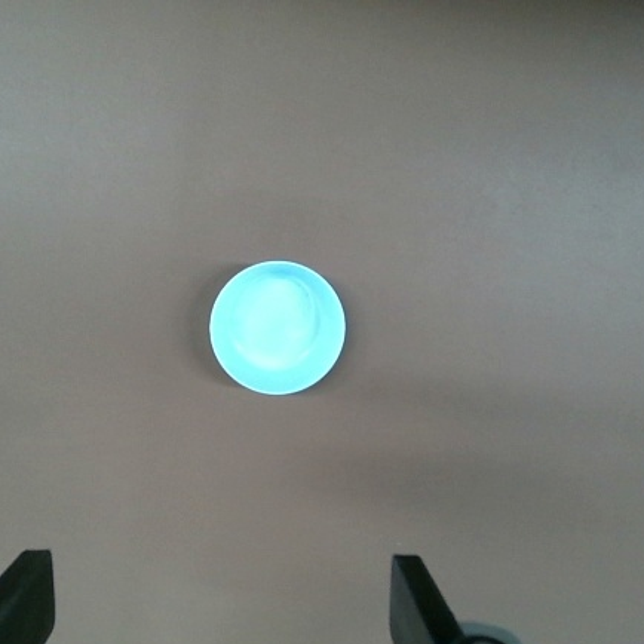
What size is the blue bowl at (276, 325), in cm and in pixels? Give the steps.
True size ≈ 12.1 cm
Edges: (209, 327), (345, 327)
Size in the image = 345 - 209 = 136 px
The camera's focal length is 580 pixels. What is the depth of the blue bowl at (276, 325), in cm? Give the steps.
Distance from the camera = focal length * true size / size in the image = 580 * 12.1 / 136 = 51.6 cm
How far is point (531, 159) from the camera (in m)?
0.526
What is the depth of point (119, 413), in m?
0.564
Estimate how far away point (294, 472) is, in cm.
58.3
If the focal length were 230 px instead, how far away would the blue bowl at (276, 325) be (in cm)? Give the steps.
Distance from the camera = focal length * true size / size in the image = 230 * 12.1 / 136 = 20.5 cm
